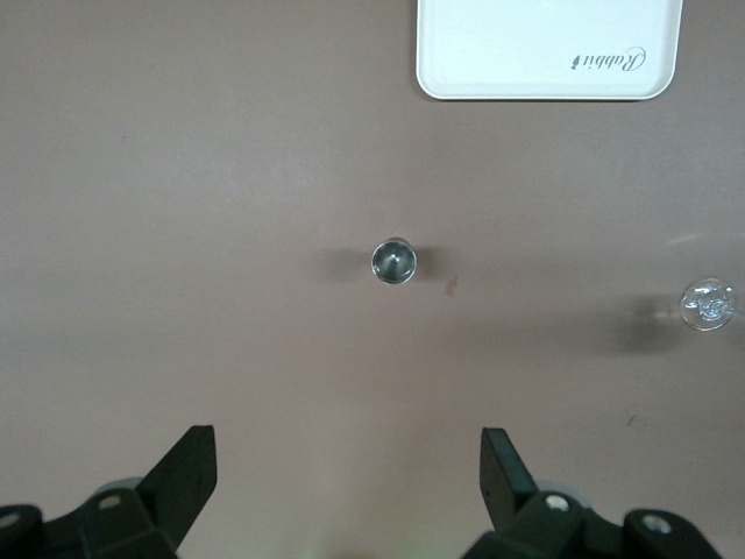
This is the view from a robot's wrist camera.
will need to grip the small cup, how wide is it 4.8 cm
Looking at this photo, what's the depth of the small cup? 48.0 cm
